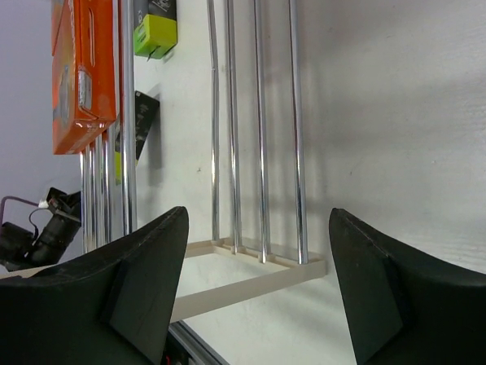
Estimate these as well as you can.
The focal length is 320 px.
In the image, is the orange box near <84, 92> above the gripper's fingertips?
Yes.
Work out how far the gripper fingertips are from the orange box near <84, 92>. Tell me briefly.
Close to 12.5 centimetres.
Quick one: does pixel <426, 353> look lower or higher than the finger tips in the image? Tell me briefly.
Pixel <426, 353> is lower in the image.
